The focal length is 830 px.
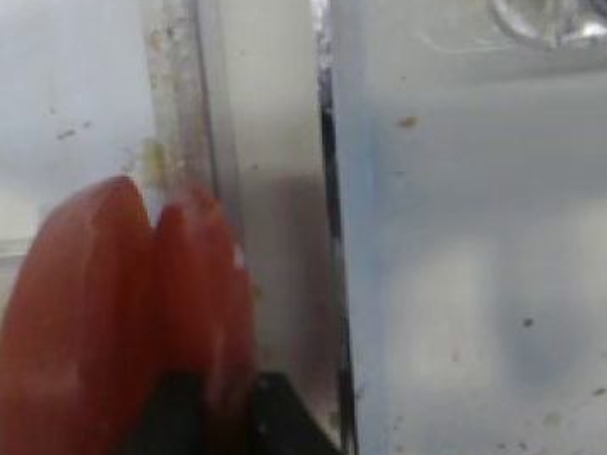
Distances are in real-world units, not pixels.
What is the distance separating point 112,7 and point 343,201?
2.48 inches

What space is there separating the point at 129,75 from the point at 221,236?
6.5cm

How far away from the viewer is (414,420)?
18.6 centimetres

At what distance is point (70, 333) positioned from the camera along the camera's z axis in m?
0.11

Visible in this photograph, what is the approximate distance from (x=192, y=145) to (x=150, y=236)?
4.9cm

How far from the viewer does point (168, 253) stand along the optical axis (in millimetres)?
127

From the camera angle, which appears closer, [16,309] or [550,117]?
[16,309]

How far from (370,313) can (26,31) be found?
0.10 metres

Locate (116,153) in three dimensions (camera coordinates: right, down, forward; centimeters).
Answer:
(-4.0, -1.6, 17.7)

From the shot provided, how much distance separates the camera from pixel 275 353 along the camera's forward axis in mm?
185

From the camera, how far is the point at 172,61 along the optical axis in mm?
173

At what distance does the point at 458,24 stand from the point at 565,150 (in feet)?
0.11

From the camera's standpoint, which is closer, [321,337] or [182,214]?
[182,214]

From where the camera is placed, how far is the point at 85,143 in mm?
176

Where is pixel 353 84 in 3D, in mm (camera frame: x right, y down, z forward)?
(10, -29, 173)

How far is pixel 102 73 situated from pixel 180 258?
0.07m

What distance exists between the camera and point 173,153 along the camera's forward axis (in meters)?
0.18

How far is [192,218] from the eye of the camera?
0.13 metres

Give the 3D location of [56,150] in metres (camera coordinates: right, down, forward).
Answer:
(-0.054, -0.017, 0.176)

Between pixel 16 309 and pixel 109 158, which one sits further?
pixel 109 158

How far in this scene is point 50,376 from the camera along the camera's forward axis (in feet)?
0.36
